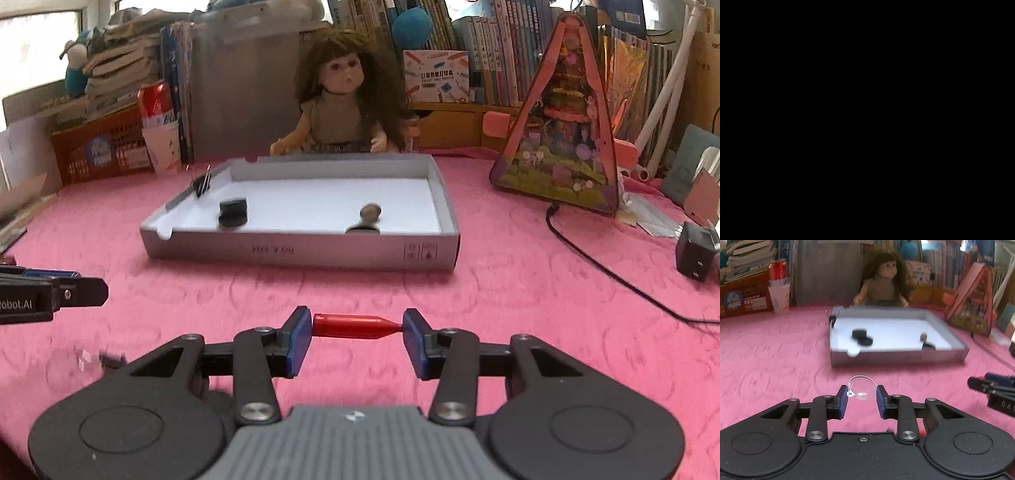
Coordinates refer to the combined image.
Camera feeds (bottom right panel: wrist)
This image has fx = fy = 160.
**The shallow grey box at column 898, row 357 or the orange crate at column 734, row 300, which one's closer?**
The shallow grey box sits closer.

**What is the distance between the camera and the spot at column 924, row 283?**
About 578mm.

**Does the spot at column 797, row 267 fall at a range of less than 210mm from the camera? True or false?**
False.

